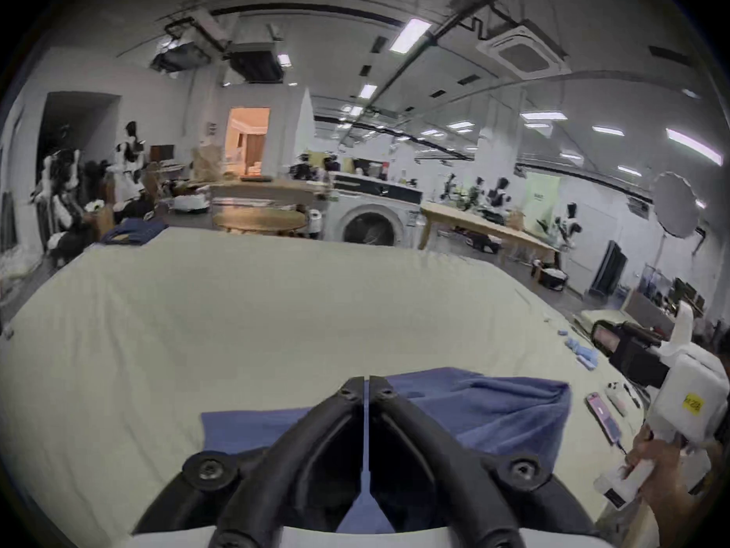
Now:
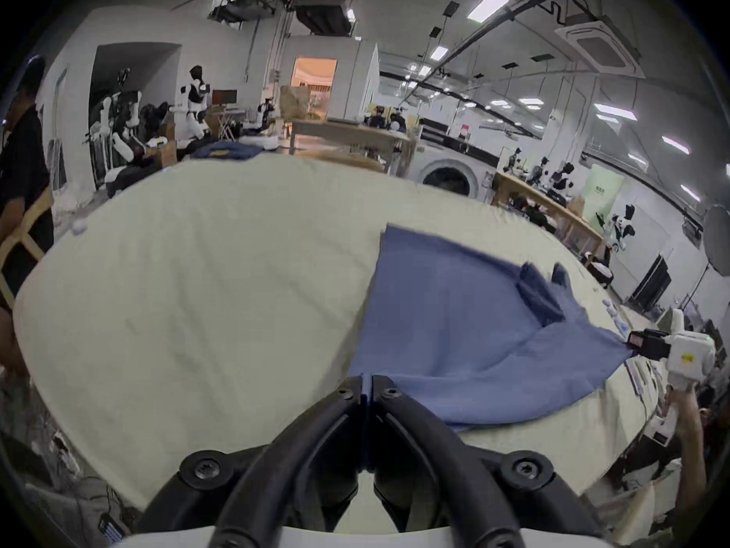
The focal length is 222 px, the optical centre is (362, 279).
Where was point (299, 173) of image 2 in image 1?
[184, 259]
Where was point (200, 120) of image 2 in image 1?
[136, 180]
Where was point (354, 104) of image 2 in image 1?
[288, 152]
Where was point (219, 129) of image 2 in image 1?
[156, 188]
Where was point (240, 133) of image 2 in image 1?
[175, 192]
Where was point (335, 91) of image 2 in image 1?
[269, 141]
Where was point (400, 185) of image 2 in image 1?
[299, 253]
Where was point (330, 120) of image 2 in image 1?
[244, 180]
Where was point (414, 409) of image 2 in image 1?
on the gripper
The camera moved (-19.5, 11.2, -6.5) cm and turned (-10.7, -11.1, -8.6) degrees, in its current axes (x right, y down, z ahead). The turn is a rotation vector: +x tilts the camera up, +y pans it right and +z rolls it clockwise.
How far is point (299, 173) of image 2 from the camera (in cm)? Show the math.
Same point in image 1: (184, 259)
Lens distortion: too large to triangulate
Depth by eye ≈ 65.8 cm
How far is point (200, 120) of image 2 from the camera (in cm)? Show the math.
Same point in image 1: (136, 180)
Lens distortion: too large to triangulate
Depth by eye ≈ 213.4 cm
